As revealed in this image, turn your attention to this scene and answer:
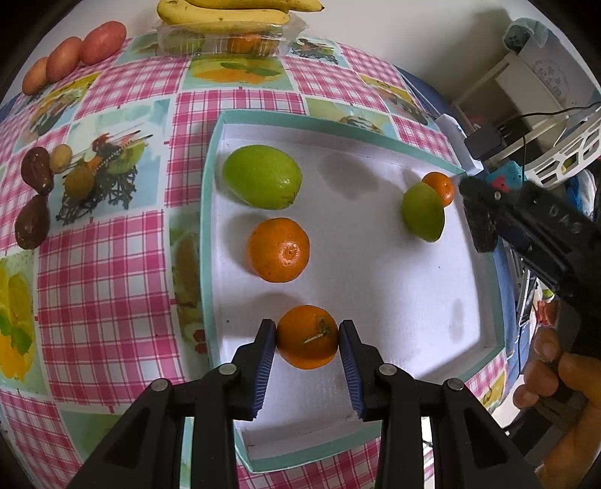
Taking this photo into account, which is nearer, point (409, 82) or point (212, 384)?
point (212, 384)

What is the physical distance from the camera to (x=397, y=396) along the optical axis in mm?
60

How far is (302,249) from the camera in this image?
0.13 m

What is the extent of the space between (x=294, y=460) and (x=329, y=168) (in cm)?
21.3

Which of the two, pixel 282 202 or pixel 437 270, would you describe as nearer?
pixel 282 202

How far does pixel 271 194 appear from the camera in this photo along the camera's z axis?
5.07 inches

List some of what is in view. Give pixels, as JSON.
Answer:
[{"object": "pale carton", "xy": [544, 70]}]

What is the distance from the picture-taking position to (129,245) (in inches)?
4.66

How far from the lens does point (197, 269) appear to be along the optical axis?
132mm

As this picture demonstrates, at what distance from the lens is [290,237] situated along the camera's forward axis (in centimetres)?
12.3

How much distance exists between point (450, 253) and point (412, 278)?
7.6 cm

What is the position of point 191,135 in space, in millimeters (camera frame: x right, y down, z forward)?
(-91, -104, 149)

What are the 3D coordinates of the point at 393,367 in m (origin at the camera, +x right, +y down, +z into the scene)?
(0.033, 0.038, 0.074)

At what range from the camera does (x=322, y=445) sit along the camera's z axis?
0.11 metres

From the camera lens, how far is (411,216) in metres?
0.18

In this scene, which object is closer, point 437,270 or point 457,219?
point 437,270

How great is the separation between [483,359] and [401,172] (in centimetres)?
22.5

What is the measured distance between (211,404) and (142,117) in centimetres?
22.0
